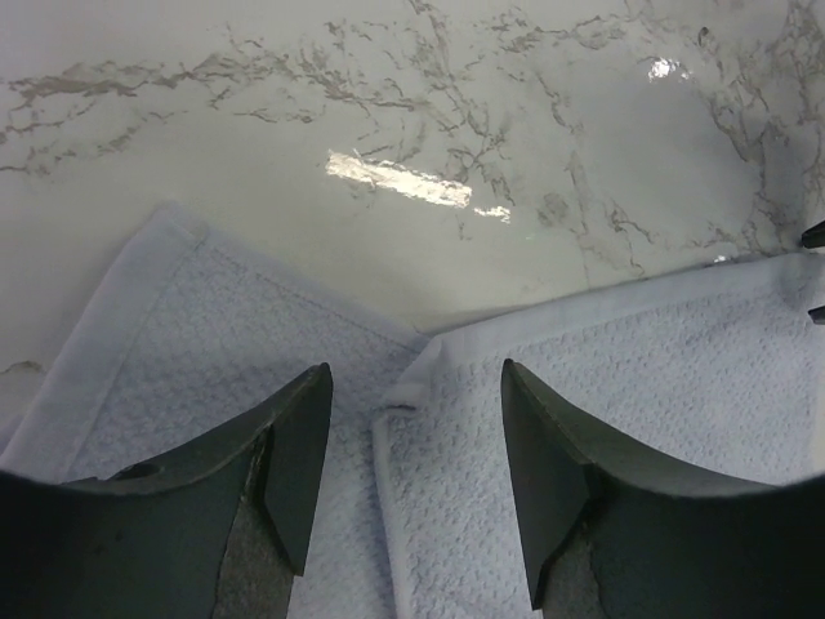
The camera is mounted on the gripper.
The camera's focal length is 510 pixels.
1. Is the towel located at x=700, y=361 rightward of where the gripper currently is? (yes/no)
Yes
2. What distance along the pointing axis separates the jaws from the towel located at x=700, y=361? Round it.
Estimated 0.04 metres.
